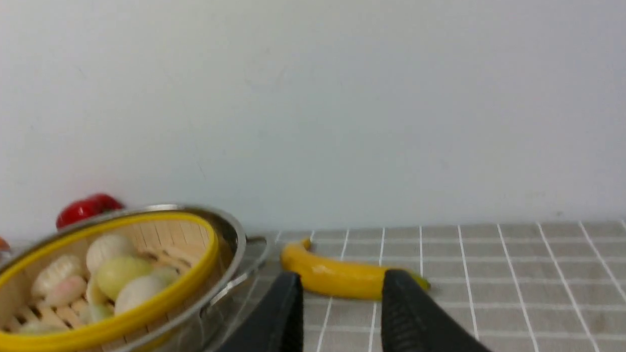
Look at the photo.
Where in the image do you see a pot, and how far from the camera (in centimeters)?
(235, 233), 51.1 cm

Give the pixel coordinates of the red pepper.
(87, 208)

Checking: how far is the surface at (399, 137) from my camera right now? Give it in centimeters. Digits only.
56.7

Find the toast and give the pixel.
toast not found

